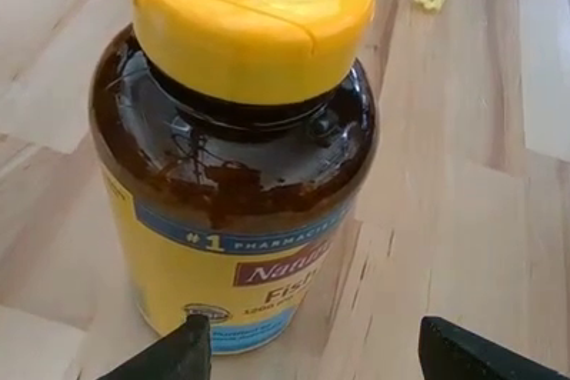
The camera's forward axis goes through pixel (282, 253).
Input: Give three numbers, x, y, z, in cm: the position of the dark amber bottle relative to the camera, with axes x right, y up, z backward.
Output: (-0.9, 2.0, -9.9)
